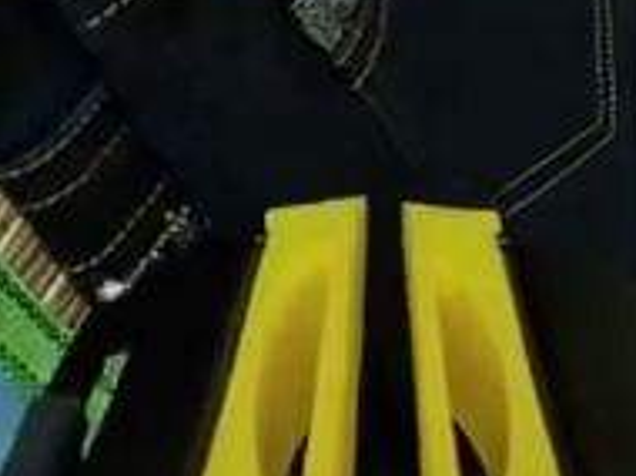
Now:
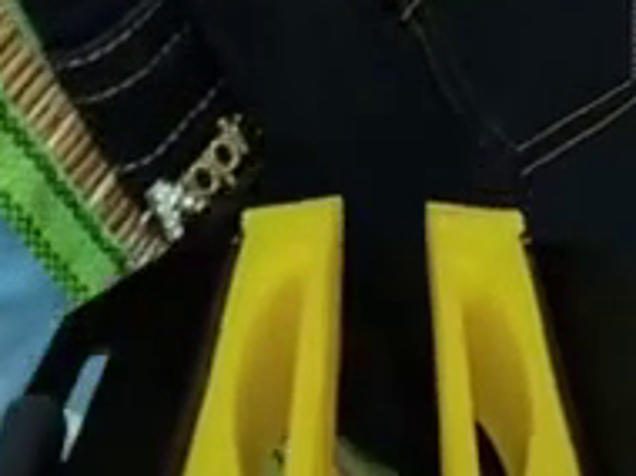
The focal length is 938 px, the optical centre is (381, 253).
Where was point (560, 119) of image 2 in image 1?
[526, 169]
